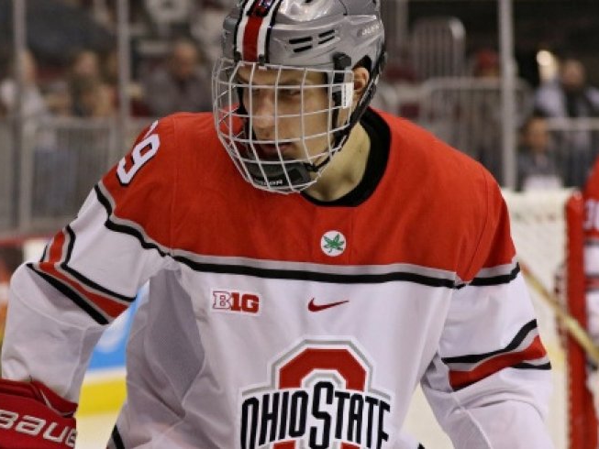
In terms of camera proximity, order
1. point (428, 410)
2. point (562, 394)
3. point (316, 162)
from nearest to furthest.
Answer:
point (316, 162) < point (428, 410) < point (562, 394)

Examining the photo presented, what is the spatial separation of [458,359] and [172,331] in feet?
1.42

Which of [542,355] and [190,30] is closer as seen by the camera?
[542,355]

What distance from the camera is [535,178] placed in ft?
52.8

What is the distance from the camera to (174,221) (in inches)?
158

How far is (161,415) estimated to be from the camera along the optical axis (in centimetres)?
433

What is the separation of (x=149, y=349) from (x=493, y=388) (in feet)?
1.74

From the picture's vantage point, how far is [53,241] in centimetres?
413

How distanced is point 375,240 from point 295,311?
0.52 feet

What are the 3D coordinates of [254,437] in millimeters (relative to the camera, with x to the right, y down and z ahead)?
(-65, 307, 4090)

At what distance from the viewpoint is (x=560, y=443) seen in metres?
11.2

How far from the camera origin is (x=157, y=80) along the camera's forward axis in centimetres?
1539

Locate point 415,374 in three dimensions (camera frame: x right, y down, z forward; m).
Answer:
(0.17, 0.22, 4.19)

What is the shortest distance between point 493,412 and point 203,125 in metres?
0.62

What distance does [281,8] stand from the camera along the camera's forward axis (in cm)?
395

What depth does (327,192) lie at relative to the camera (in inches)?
162

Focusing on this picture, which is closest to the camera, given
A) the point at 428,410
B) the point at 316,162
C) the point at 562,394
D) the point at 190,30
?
the point at 316,162

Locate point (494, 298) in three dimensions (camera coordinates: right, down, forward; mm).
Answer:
(288, 109, 4196)

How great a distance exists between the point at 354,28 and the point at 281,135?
25 centimetres

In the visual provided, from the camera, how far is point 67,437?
13.6 feet

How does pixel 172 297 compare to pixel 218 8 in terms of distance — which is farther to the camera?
pixel 218 8

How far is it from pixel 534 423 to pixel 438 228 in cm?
38

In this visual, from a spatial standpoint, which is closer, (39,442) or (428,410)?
(39,442)
